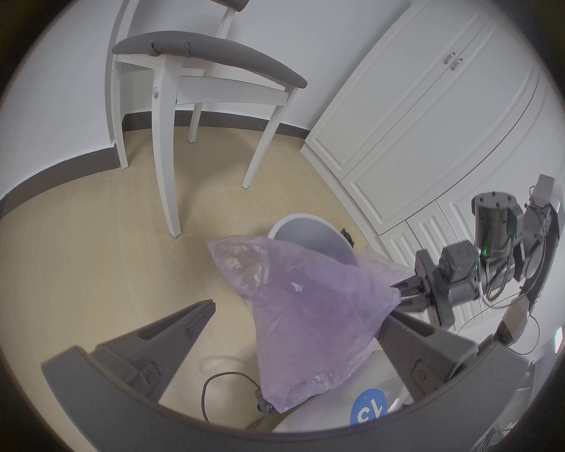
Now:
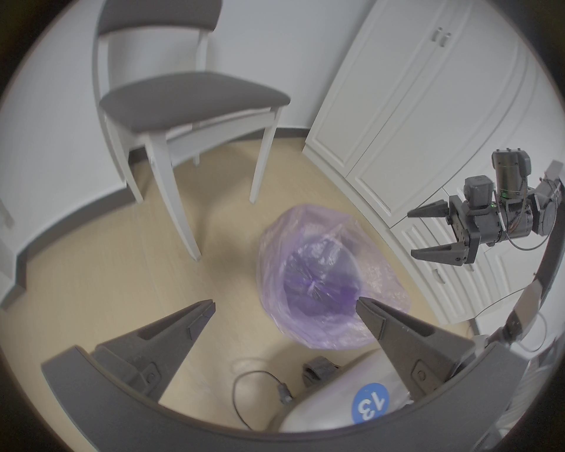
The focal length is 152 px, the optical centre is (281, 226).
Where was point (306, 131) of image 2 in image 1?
[307, 131]
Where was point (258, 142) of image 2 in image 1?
[259, 131]
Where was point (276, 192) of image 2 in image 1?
[270, 182]
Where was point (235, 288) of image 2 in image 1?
[214, 275]
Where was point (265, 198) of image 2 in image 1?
[258, 187]
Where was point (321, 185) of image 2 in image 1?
[315, 185]
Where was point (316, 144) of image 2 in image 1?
[315, 145]
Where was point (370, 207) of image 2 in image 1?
[361, 213]
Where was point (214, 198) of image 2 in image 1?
[204, 177]
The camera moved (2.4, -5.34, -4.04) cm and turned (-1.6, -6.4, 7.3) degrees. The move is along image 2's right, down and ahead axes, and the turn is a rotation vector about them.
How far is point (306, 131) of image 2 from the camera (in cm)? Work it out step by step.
In image 1: (307, 131)
Lens distortion: too large to triangulate
Depth by eye ≈ 116.9 cm
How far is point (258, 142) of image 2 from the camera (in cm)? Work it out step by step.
In image 1: (259, 131)
Lens distortion: too large to triangulate
Depth by eye ≈ 96.0 cm
